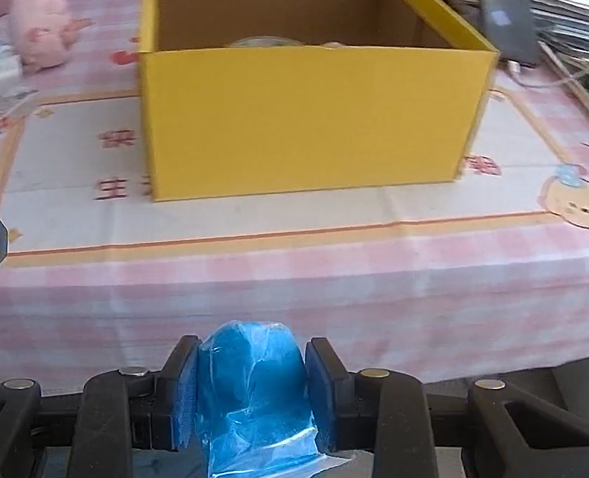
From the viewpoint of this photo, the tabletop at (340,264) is 34.2 centimeters away.
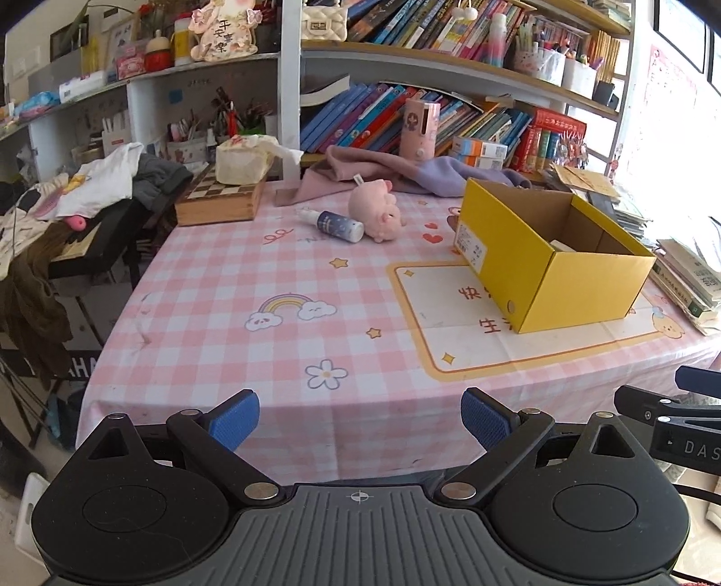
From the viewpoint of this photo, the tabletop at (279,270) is 43.9 centimeters away.
